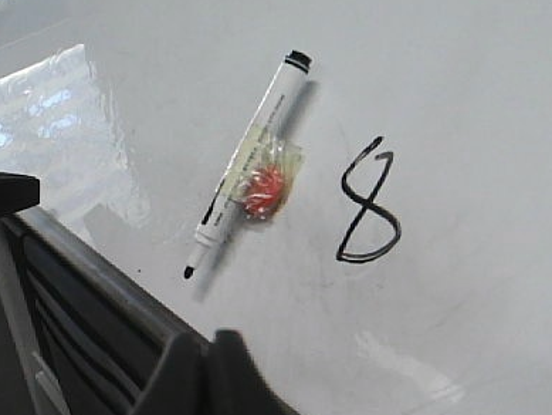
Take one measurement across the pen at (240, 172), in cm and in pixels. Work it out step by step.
Real size: about 14.8 cm
Endpoints: (187, 277), (301, 54)
Apparent size = sqrt((301 - 187)^2 + (277 - 54)^2) = 250 px
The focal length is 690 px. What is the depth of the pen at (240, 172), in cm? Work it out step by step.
Distance = focal length * real size / apparent size = 690 * 14.8 / 250 = 40.8 cm
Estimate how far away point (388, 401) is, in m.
0.291
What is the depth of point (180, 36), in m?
0.530
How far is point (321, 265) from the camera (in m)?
0.345
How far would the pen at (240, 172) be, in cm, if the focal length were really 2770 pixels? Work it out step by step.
Distance = focal length * real size / apparent size = 2770 * 14.8 / 250 = 164.0 cm
